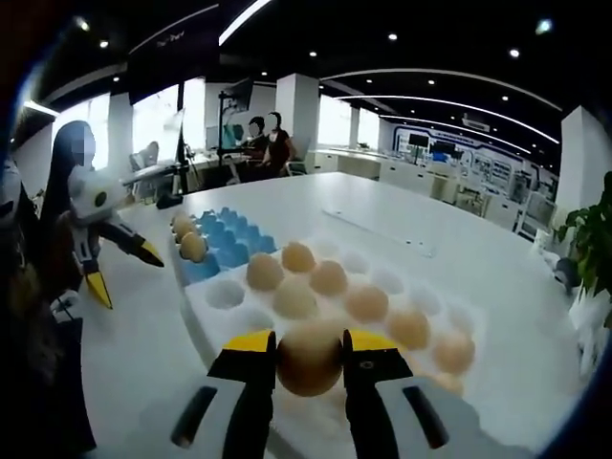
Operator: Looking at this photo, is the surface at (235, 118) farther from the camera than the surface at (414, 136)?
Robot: Nope
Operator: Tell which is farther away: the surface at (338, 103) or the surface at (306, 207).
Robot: The surface at (338, 103)
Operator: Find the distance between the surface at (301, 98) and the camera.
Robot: 3.63 metres
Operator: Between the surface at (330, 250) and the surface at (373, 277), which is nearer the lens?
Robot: The surface at (373, 277)
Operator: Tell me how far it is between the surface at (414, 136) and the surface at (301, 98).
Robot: 3.30 metres
